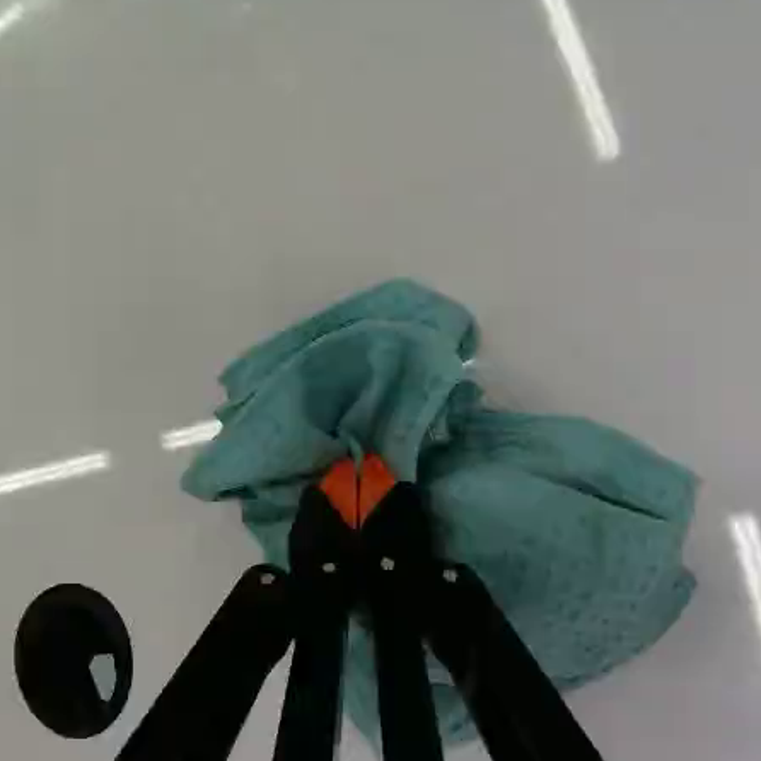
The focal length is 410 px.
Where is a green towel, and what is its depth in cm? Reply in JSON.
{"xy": [562, 509], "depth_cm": 15.4}
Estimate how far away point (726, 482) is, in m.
0.179
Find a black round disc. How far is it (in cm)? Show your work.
Pixel: (72, 642)
Endpoints: (73, 584), (73, 737)
Size in the image = 737 − 584 = 153 px
Real size ≈ 8.7 cm
Depth = focal length × real size ÷ size in the image = 410 × 8.7 ÷ 153 = 23.3 cm
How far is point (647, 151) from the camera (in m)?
0.203
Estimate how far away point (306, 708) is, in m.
0.090
